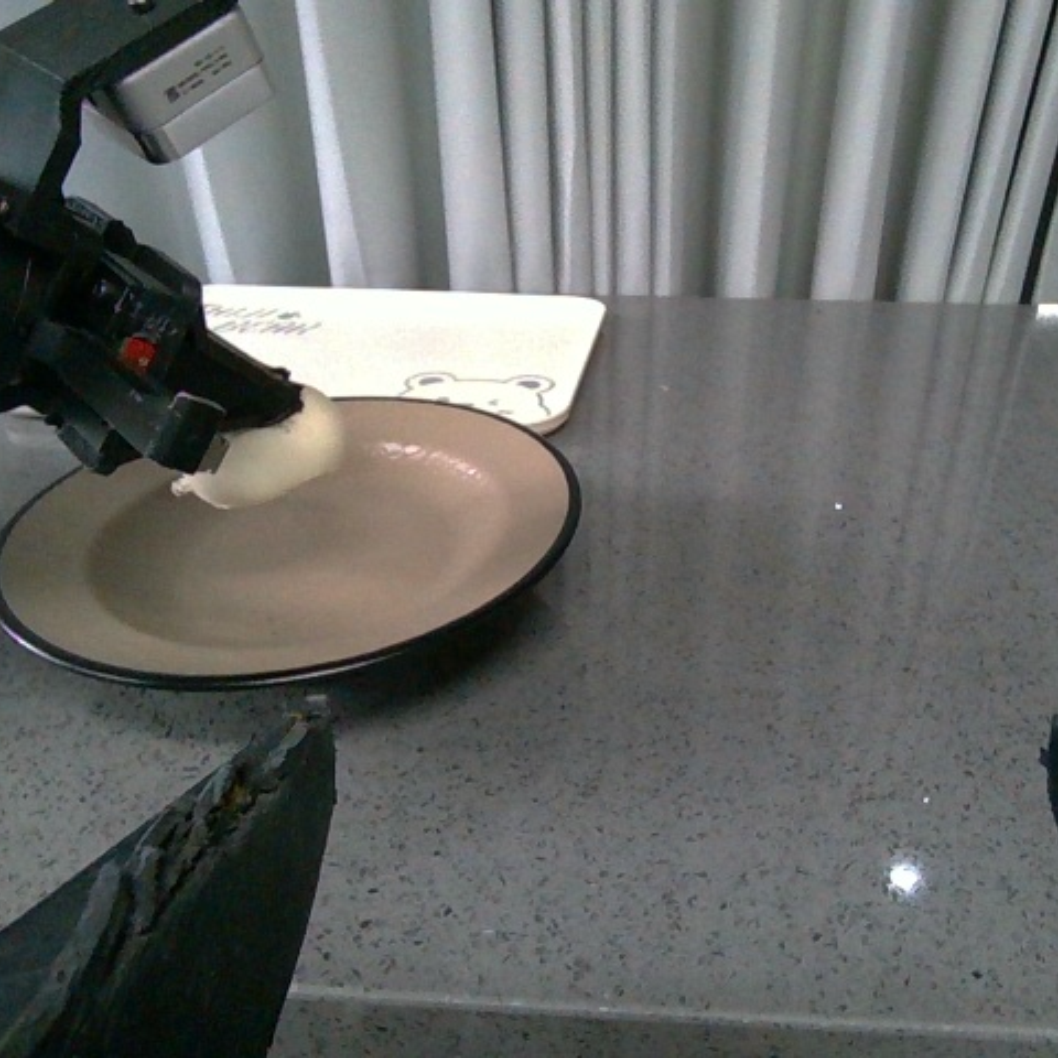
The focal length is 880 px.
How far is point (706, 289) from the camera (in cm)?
81.6
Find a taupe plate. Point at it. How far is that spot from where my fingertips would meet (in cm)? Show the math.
Where the fingertips would meet: at (669, 737), depth ≈ 10.0 cm
Taupe plate: at (131, 583), depth ≈ 34.1 cm
Forward = object depth - fingertip depth = 34.1 - 10.0 = 24.1 cm
Right of the fingertips ≈ -19.1 cm
Down from the fingertips ≈ -0.6 cm
Straight-line distance = sqrt(forward^2 + right^2 + down^2) = sqrt(24.1^2 + (-19.1)^2 + (-0.6)^2) = 30.8 cm
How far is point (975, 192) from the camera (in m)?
0.742
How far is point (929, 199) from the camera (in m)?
0.751
